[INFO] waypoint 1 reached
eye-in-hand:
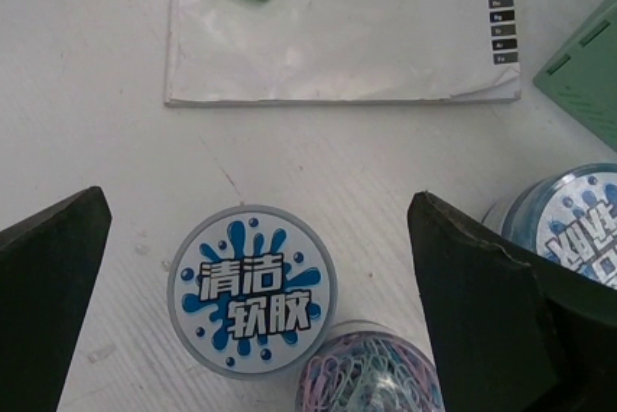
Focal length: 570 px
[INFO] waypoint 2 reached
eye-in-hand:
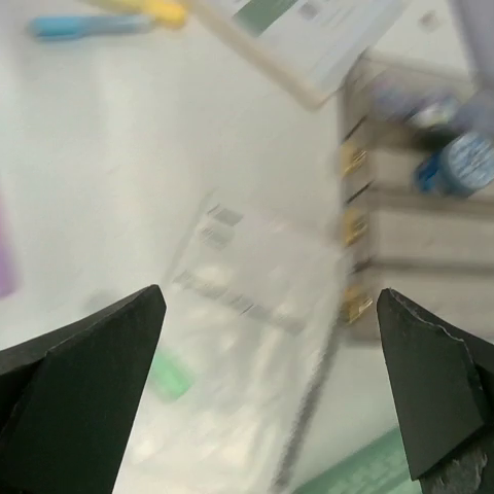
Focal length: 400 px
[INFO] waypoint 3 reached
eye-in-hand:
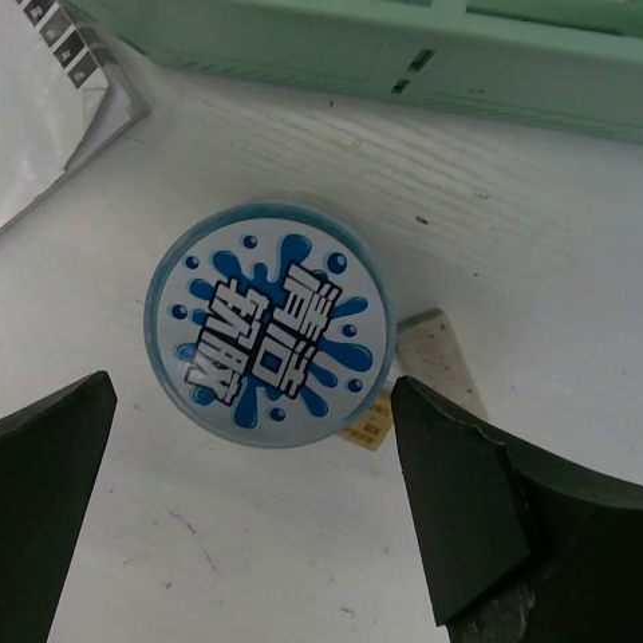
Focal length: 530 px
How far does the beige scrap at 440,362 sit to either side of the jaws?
6.7 centimetres right.
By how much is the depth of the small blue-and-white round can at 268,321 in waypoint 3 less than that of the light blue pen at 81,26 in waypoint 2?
28.3 centimetres.
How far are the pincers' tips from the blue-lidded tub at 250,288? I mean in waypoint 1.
7.2 centimetres.
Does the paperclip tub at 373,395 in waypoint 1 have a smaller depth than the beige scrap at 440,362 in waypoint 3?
No.
